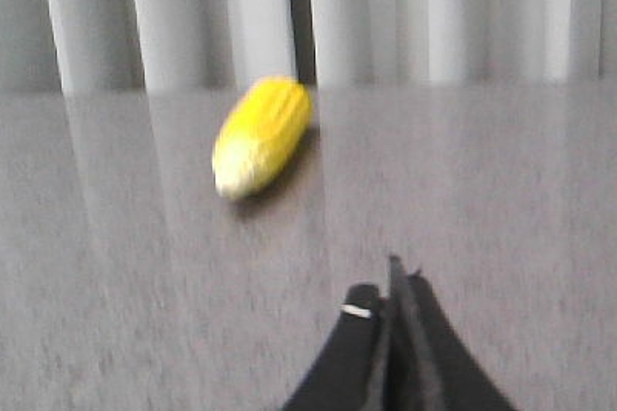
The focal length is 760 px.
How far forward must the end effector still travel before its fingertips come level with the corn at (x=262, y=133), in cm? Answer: 36.1 centimetres forward.
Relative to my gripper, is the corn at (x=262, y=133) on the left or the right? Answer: Left.
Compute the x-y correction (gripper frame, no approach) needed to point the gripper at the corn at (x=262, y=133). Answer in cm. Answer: 8.1 centimetres left, 10.2 centimetres down.
